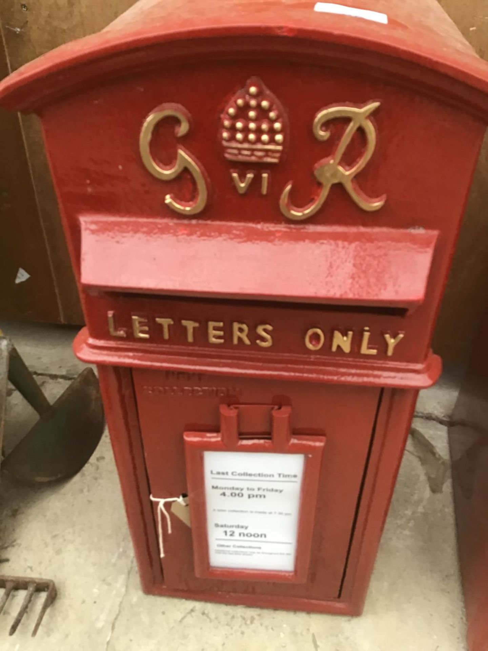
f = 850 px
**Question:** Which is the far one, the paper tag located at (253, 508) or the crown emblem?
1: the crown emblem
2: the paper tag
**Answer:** 2

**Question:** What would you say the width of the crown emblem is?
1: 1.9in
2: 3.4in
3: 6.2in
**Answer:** 1

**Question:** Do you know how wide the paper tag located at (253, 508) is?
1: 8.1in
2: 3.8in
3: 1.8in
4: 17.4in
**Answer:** 2

